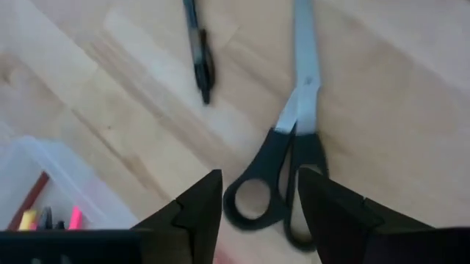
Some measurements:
Query: Would a person facing the camera see the pink pen seen at (76, 219) to the right of the dark pen seen at (204, 70)?
Result: yes
Query: Splitting the picture with one vertical line so the pink pen seen at (76, 219) and the dark pen seen at (204, 70) land on different sides, which side gets the pink pen seen at (76, 219): right or left?
Result: left
